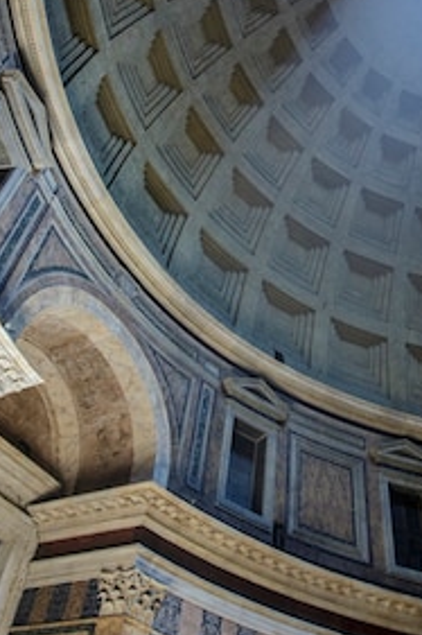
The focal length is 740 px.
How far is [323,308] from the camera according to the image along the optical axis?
18709mm

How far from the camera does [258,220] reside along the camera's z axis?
720 inches

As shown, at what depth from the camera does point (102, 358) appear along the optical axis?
13.8 m

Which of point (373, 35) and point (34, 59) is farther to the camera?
point (373, 35)

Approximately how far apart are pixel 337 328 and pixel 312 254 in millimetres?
2003

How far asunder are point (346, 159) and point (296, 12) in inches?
165

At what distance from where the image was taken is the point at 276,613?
13.4 meters

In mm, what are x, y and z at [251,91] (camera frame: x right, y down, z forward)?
(973, -5421, 17235)

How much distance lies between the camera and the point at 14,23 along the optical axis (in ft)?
34.7

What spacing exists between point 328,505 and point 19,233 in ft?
28.0

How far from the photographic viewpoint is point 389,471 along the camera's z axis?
55.7 ft

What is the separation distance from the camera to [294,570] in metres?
13.9

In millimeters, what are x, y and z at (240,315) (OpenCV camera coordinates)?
(683, -109, 17177)

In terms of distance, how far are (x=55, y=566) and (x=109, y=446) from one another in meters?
2.12

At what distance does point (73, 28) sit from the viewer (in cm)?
1320

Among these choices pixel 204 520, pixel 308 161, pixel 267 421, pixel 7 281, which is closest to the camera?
pixel 7 281

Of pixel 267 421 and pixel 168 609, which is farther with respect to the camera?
pixel 267 421

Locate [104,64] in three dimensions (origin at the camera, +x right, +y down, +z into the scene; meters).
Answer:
(-2.04, -4.85, 13.80)

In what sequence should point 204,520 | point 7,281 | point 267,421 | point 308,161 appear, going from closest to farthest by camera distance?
point 7,281
point 204,520
point 267,421
point 308,161

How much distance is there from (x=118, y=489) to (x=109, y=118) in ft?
23.1

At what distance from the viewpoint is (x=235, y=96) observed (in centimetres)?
1722

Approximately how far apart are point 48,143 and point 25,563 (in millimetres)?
7199
